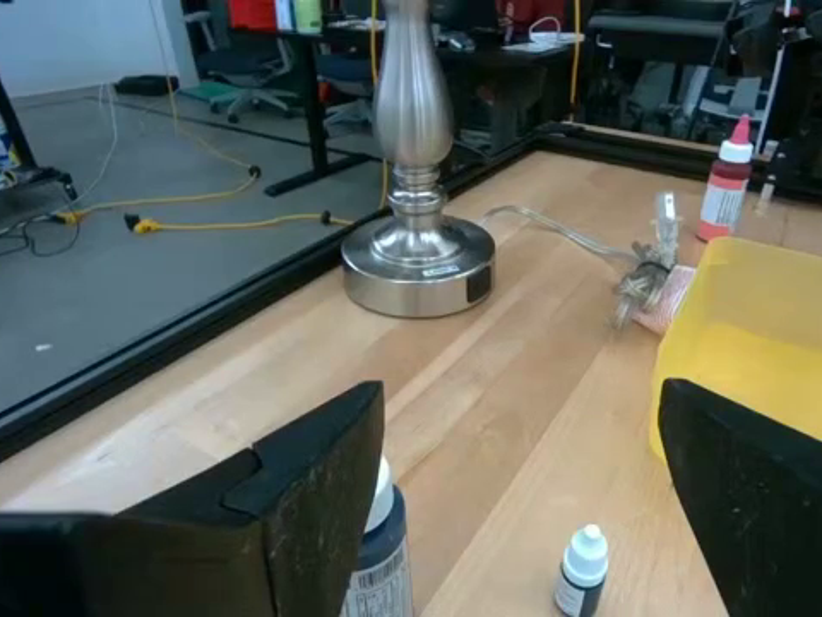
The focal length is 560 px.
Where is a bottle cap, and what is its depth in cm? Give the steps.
Location: (588, 551)
Opposite edges: (564, 556), (607, 556)
Span in pixels = 607 - 564 = 43 px
Physical span: about 1.7 cm
Depth = focal length * physical span / span in pixels = 560 * 1.7 / 43 = 22.1 cm
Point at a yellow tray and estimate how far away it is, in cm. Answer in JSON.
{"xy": [797, 331], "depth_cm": 39.7}
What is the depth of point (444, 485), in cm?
28.3
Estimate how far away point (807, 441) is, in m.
0.078
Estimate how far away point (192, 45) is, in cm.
318.2
